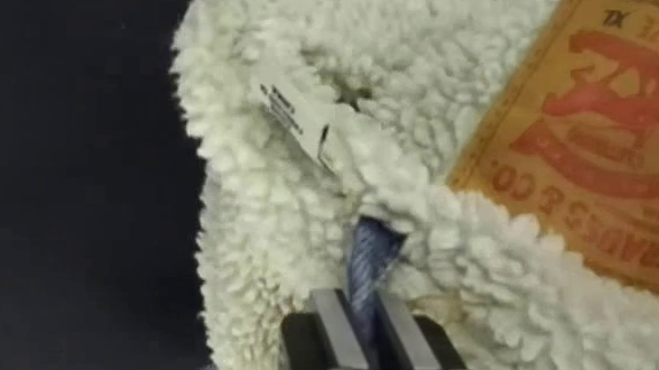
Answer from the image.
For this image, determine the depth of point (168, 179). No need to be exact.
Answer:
Roughly 756 millimeters
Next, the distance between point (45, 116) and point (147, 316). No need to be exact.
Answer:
Roughly 224 millimeters
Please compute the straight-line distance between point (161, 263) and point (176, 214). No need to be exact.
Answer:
Roughly 53 millimeters
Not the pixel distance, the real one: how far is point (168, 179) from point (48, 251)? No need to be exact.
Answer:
Roughly 141 millimeters
